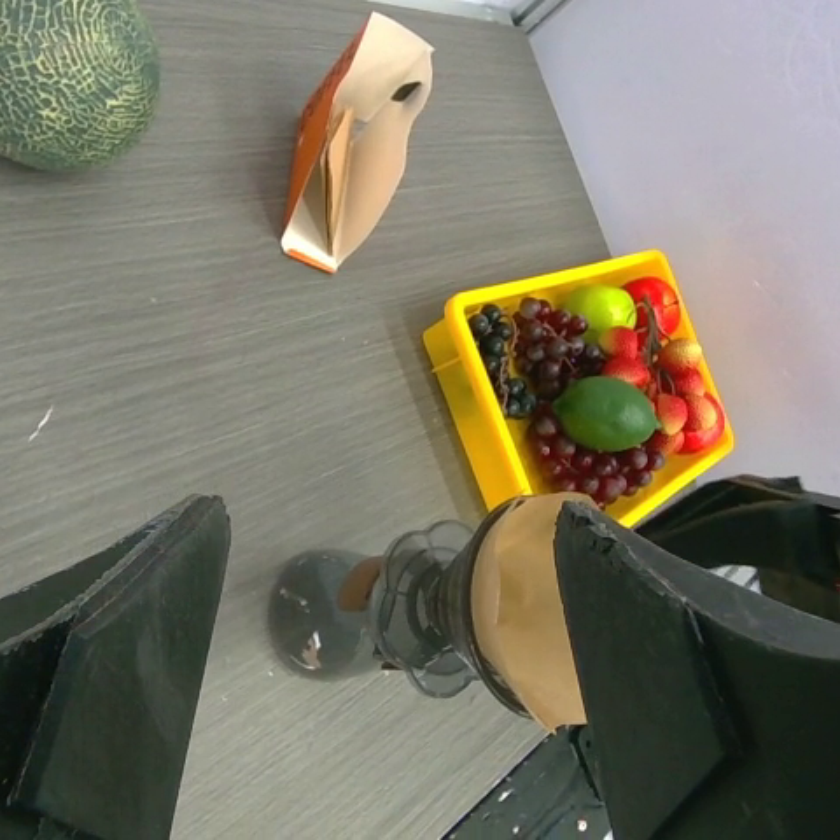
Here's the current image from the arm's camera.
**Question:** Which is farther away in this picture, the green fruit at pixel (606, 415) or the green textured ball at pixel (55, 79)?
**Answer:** the green fruit

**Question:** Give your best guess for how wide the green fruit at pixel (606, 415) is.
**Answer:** 7.8 centimetres

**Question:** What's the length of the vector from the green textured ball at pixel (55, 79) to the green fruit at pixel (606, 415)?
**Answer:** 46.4 centimetres

